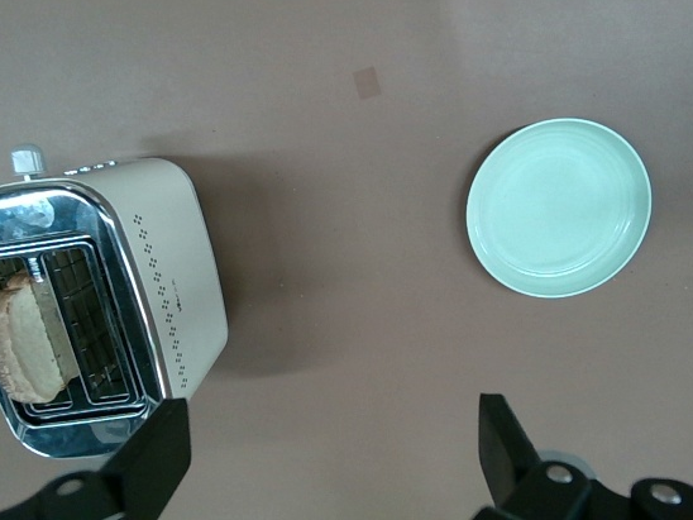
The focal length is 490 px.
Question: move needed by the fingertips to reach the toaster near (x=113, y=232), gripper frame
Report lengths in inches. Return JSON. Positive means left and up and forward.
Answer: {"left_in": 7.5, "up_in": 1.4, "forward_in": 8.8}

Question: Does the pale mint plate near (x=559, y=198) appear on the right-hand side relative to the gripper? Return JSON.
Answer: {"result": true}

Question: how far forward must the claw go to be level with the pale mint plate
Report lengths in inches. Return JSON.
Answer: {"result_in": 15.2}

